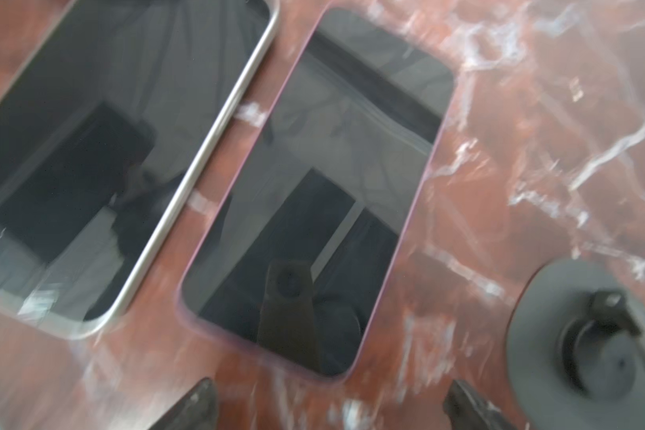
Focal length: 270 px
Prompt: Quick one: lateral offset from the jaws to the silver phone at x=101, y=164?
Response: 8.2 centimeters left

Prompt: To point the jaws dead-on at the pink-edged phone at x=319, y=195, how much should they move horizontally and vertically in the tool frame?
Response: 0.2 centimeters left; 5.2 centimeters up

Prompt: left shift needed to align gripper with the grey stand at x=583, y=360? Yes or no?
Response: no

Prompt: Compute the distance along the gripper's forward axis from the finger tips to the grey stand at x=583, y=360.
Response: 2.0 centimeters

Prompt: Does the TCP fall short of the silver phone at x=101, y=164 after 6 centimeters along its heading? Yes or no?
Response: no

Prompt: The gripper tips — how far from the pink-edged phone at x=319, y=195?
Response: 6.9 centimeters

